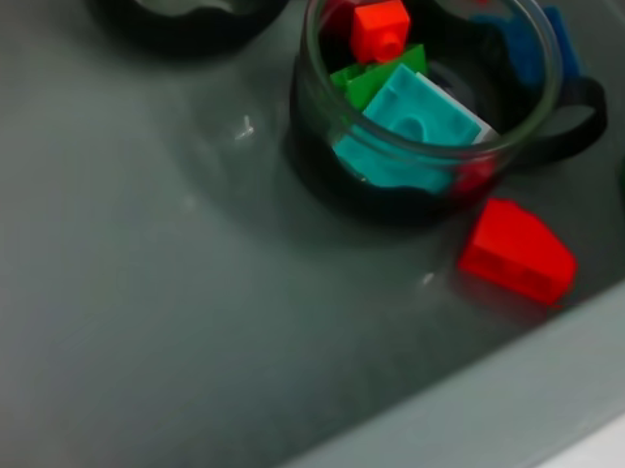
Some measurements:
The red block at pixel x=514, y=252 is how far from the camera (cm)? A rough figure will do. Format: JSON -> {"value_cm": 25}
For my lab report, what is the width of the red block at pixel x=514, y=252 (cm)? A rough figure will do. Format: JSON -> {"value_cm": 3}
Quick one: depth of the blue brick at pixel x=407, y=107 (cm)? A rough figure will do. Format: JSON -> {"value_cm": 24}
